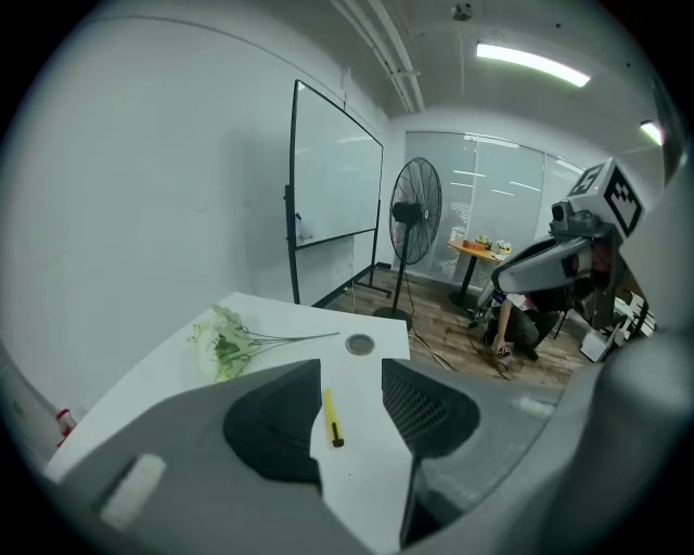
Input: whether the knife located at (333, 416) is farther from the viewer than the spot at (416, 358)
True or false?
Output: False.
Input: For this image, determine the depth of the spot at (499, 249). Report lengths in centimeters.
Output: 151.2 cm.
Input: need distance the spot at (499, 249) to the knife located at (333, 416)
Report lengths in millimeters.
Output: 2303 mm.
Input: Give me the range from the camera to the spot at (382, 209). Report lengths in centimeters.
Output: 243.2 cm.
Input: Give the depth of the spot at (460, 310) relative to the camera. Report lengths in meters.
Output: 1.710 m.
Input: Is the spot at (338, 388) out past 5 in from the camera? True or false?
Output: True.
